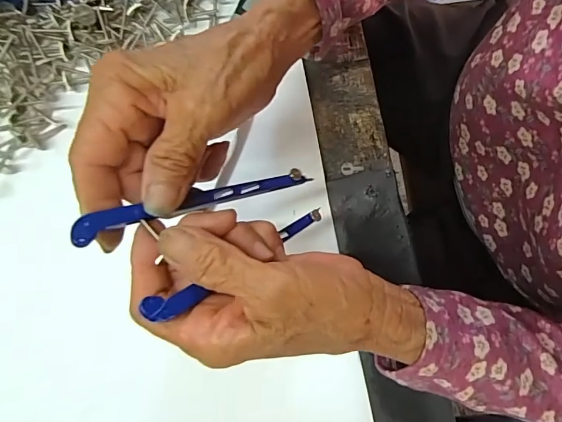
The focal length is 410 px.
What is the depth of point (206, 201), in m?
0.206
